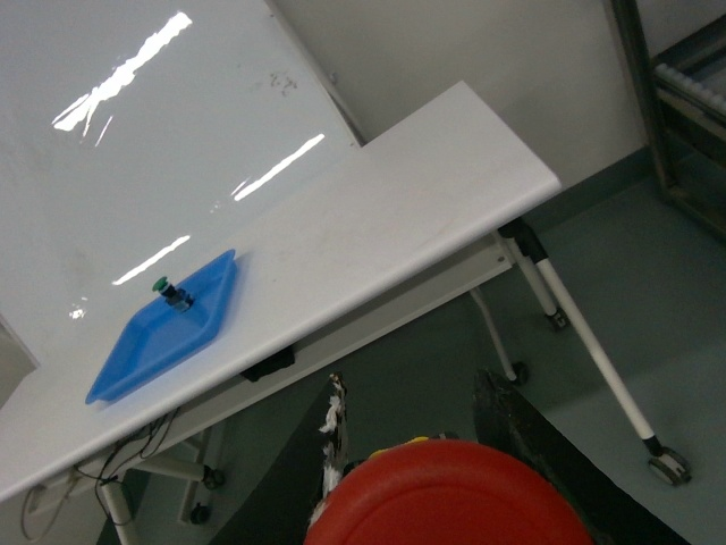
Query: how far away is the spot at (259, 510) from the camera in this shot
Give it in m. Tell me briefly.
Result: Around 0.06 m.
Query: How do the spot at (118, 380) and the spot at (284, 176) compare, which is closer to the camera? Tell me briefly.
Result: The nearer one is the spot at (118, 380).
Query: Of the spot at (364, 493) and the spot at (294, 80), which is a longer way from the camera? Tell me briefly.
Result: The spot at (294, 80), I'd say.
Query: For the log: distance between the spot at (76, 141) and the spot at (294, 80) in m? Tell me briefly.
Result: That's roughly 0.56 m.
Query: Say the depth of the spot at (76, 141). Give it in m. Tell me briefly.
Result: The depth is 1.08 m.
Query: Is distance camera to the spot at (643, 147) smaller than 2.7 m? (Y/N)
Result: Y.
